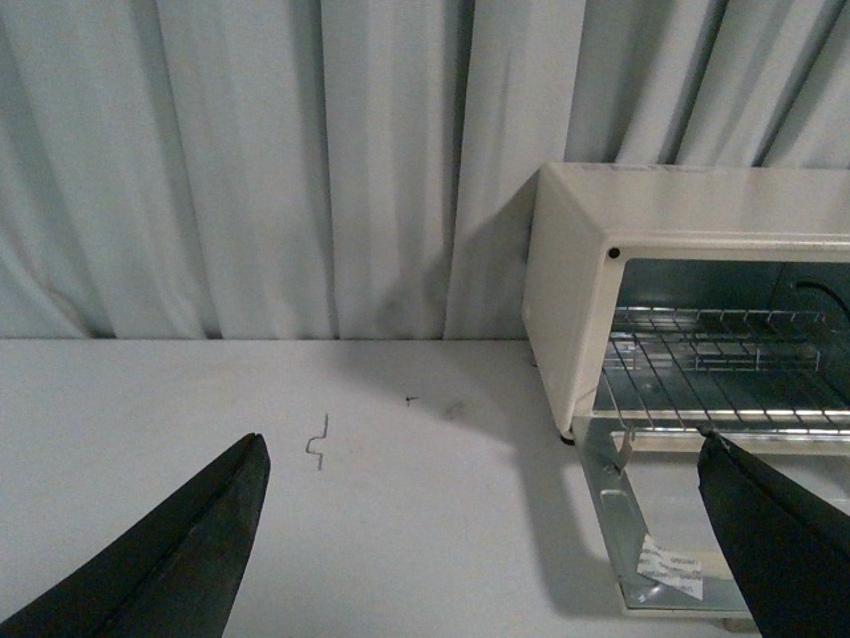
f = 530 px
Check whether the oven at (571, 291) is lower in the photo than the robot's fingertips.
No
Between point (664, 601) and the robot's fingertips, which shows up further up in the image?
The robot's fingertips
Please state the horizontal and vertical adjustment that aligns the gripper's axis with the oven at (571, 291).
10.6 centimetres right, 11.3 centimetres down
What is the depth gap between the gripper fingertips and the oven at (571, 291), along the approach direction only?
Roughly 29.3 centimetres
